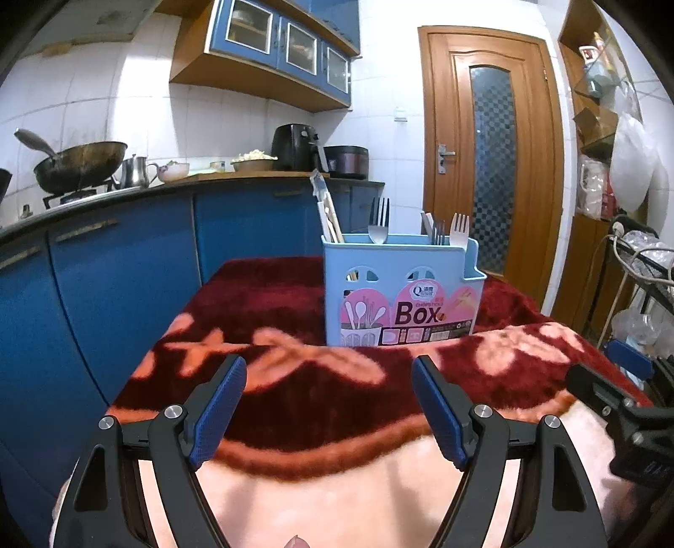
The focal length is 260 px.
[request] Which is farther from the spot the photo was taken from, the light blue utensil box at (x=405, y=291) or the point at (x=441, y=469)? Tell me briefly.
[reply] Looks like the light blue utensil box at (x=405, y=291).
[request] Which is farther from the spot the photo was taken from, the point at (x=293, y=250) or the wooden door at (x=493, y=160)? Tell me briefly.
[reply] Looks like the wooden door at (x=493, y=160).
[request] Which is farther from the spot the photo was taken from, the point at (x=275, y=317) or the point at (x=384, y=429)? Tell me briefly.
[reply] Looks like the point at (x=275, y=317).
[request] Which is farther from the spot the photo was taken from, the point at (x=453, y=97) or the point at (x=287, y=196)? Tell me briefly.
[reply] Looks like the point at (x=453, y=97).
